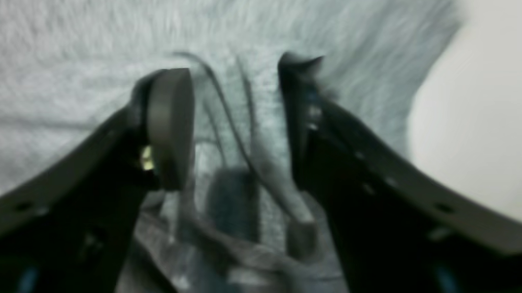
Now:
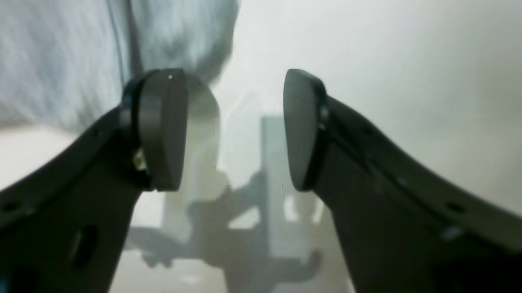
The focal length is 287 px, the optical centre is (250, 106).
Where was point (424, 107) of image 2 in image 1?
out of view
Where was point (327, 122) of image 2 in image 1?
on the gripper
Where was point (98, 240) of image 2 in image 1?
on the gripper
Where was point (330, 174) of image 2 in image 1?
on the gripper
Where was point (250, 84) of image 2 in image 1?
out of view
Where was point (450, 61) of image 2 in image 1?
out of view
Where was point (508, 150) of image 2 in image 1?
out of view
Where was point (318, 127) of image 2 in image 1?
on the gripper
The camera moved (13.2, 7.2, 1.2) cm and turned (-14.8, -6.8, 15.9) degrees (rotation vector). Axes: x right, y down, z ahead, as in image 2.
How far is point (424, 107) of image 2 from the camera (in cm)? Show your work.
Same point in image 1: out of view, so can't triangulate
Depth by eye: about 17.7 cm
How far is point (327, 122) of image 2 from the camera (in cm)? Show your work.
Same point in image 1: it moves with the camera, so can't triangulate
Depth by eye: about 8.1 cm
